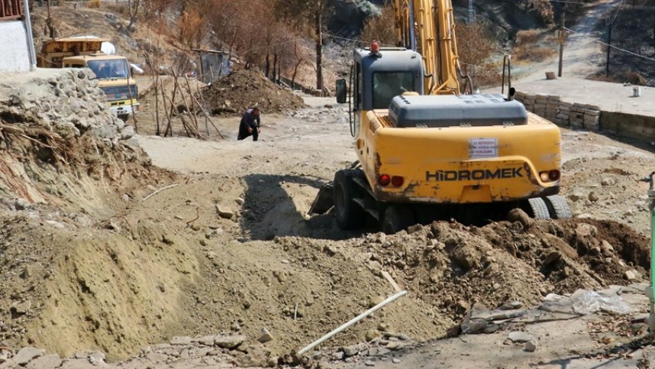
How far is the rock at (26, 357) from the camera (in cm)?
628.1
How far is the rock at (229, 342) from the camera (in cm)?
693.0
